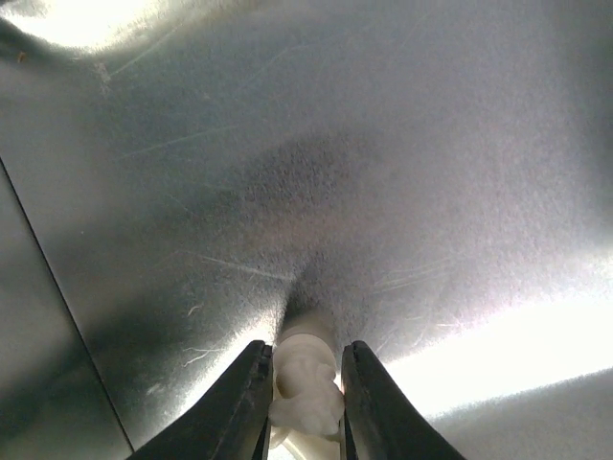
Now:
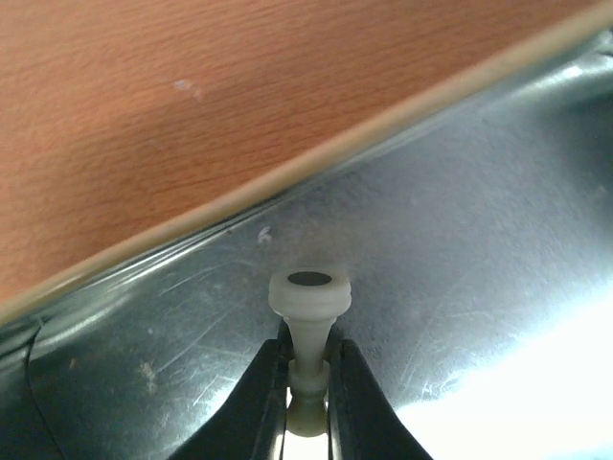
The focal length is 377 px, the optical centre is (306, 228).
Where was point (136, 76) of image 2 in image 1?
out of view
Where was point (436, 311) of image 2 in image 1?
[407, 35]
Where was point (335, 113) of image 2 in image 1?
out of view
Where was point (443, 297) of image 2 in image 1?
[417, 21]
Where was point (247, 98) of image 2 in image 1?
out of view
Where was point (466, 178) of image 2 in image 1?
out of view
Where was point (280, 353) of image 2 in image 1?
on the gripper
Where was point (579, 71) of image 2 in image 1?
out of view
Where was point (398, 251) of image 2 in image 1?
out of view
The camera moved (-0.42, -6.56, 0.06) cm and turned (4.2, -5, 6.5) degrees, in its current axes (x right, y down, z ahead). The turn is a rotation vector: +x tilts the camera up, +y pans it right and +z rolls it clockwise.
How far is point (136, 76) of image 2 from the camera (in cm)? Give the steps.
In image 1: out of view, so can't triangulate
Depth by eye: about 10.0 cm
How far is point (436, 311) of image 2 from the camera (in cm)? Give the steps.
In image 1: (407, 35)
Lens distortion: small
With the camera's turn undone = (407, 35) rotated by (-4.2, 5, -6.5) degrees = (418, 53)
Disparity in y = 53 - 311 = -258 px
Pixels from centre = 53 - 228 = -175 px
Depth = (focal length * move down - pixels from centre * move ahead) / disparity = (377 * (-6.56) - (-175) * 0.06) / (-258) = (-2473.12 - (-10.5)) / (-258) = -2462.62 / (-258) = 9.5 cm
